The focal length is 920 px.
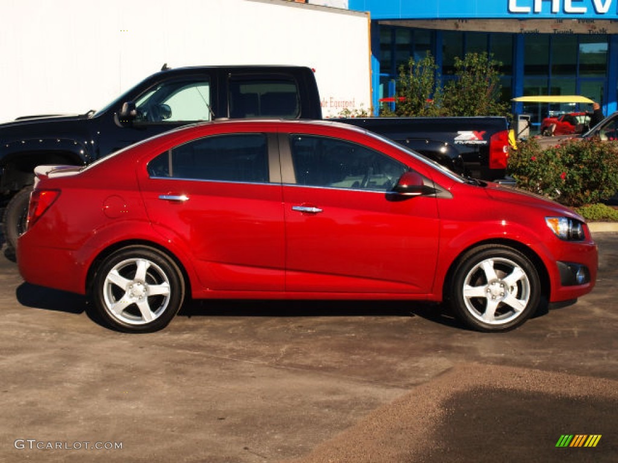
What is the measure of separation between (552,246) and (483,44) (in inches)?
1319

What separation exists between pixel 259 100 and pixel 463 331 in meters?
4.07

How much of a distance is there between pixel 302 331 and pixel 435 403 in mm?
1893

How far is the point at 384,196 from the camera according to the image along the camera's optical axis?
275 inches

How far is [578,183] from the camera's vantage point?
12.8 m

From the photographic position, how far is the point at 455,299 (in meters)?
7.00

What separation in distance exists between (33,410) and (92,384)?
0.54 metres

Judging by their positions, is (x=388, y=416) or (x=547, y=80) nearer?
(x=388, y=416)

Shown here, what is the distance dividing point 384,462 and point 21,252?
3.87m

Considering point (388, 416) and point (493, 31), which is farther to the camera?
point (493, 31)

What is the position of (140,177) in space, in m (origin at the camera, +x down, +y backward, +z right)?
(-0.41, -7.07, -1.29)

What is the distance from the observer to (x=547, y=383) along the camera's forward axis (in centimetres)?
578

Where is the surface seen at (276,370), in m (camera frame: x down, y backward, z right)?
(0.92, -6.12, -0.21)

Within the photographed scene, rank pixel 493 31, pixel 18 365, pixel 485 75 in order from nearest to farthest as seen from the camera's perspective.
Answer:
pixel 18 365
pixel 485 75
pixel 493 31

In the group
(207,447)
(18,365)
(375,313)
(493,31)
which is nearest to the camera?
(207,447)

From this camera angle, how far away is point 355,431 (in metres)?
4.99

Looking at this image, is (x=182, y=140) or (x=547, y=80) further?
(x=547, y=80)

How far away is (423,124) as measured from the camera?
32.6 ft

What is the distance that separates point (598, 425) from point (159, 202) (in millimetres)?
3587

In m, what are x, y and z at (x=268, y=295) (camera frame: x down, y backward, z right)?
(0.49, -7.09, -0.31)

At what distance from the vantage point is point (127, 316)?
702 cm

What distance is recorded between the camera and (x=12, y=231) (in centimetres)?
982

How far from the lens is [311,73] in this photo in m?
10.2
